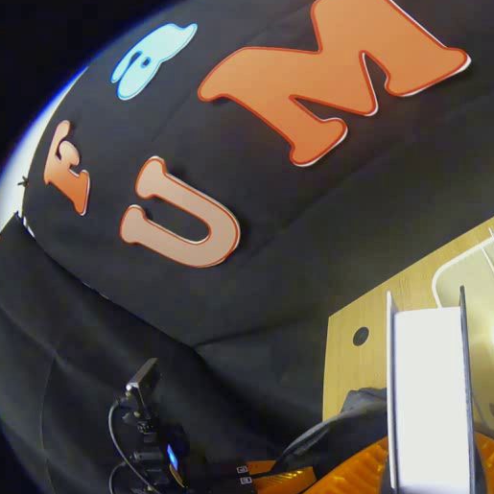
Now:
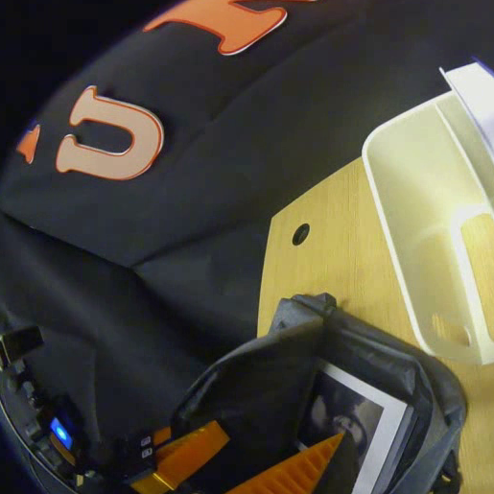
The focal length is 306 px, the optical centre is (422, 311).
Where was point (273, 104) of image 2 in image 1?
[338, 222]
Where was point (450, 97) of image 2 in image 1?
[493, 243]
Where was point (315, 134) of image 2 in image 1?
[371, 249]
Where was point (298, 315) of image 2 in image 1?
[367, 401]
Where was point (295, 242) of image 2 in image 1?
[356, 342]
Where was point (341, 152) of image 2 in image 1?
[394, 260]
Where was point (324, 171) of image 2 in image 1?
[380, 277]
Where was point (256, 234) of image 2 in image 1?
[315, 330]
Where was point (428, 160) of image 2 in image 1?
[476, 288]
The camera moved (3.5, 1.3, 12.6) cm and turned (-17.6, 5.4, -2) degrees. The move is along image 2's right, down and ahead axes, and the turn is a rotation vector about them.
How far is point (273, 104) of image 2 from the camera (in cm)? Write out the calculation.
In image 1: (338, 222)
Lens distortion: too large to triangulate
Depth ≈ 35.5 cm
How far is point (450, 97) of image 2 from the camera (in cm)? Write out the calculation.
In image 1: (493, 243)
Lens distortion: too large to triangulate
Depth ≈ 21.4 cm
